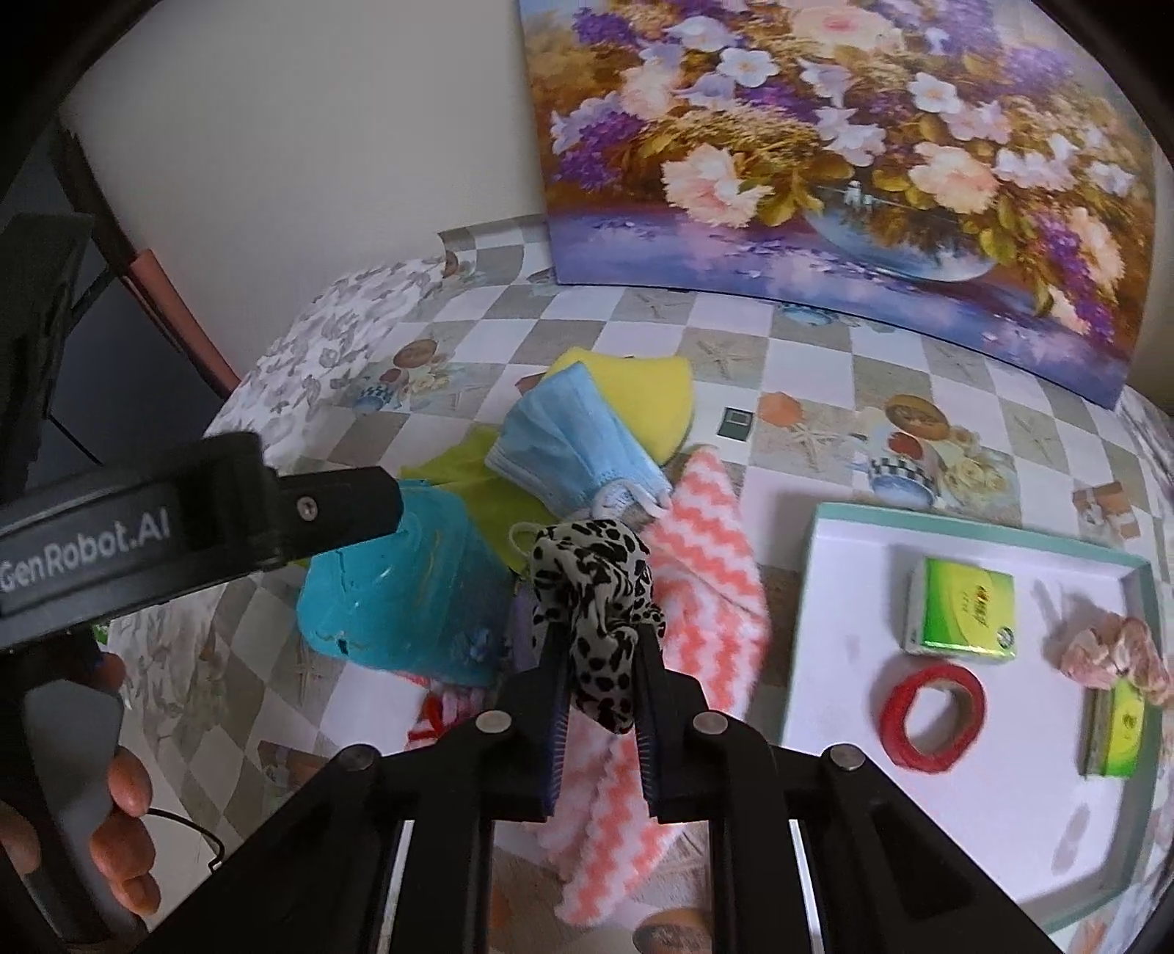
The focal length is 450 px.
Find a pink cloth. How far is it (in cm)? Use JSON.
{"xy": [601, 839], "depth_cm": 15.9}
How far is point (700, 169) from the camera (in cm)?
27.1
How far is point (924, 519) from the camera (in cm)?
18.6
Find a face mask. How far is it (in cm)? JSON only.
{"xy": [564, 445], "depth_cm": 23.6}
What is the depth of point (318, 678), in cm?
24.2
